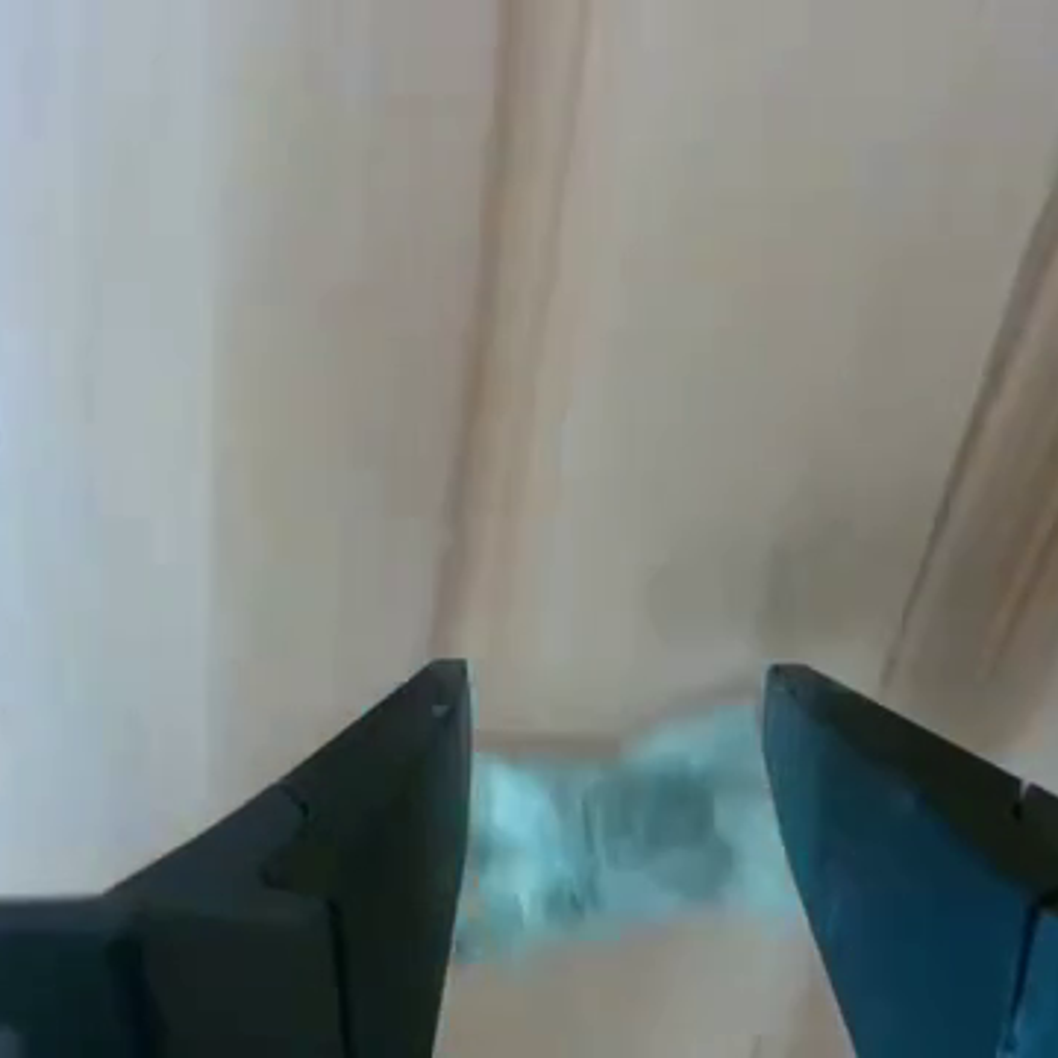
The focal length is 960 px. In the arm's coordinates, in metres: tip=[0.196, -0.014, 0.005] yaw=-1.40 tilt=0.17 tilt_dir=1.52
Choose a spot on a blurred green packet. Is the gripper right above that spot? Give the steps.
Blurred green packet: at (601, 839)
Where the gripper would land: (629, 662)
Offset right in the image ≈ -0.003 m
Offset up in the image ≈ -0.027 m
Image right, in the arm's axes = (cos(yaw), sin(yaw)) = (cos(-1.40), sin(-1.40)) = (0.170, -0.985)
Image up, in the arm's axes = (-sin(yaw), cos(yaw)) = (0.985, 0.170)
Move = offset right × image right + offset up × image up = -0.003 × (0.170, -0.985) + (-0.027) × (0.985, 0.170) = (-0.027, -0.002) m
Target = tip + move = (0.196, -0.014) + (-0.027, -0.002) = (0.169, -0.016) m
Length of the move = √((-0.027)² + (-0.002)²) = 0.027 m
Lined up (within 0.02 m)? 0.027 ≥ 0.02, so no
